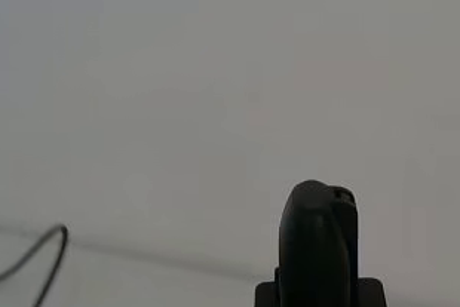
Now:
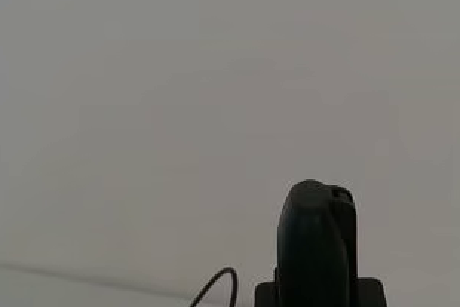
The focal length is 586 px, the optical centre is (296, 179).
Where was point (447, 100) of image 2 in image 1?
[313, 55]
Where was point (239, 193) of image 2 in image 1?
[95, 131]
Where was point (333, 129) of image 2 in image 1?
[198, 73]
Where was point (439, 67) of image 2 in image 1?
[309, 22]
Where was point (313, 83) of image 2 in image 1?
[183, 23]
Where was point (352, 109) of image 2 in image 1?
[220, 54]
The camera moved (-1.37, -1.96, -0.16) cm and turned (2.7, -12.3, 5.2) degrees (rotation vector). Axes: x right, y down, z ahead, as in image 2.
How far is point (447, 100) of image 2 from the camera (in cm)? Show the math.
Same point in image 1: (313, 55)
Lens distortion: small
Without the rotation = (313, 55) rotated by (-2.7, 12.3, -5.2) degrees = (430, 74)
Parallax in y = 74 - 100 = -26 px
Pixels from centre = 74 - 179 = -105 px
Depth = (focal length * move down - pixels from centre * move ahead) / parallax = (586 * (-1.96) - (-105) * (-0.16)) / (-26) = (-1148.56 - 16.8) / (-26) = -1165.36 / (-26) = 44.8 cm
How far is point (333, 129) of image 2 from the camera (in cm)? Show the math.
Same point in image 1: (198, 73)
Lens distortion: small
Without the rotation = (198, 73) rotated by (-2.7, 12.3, -5.2) degrees = (317, 106)
Parallax in y = 106 - 129 = -23 px
Pixels from centre = 106 - 179 = -73 px
Depth = (focal length * move down - pixels from centre * move ahead) / parallax = (586 * (-1.96) - (-73) * (-0.16)) / (-23) = (-1148.56 - 11.68) / (-23) = -1160.24 / (-23) = 50.4 cm
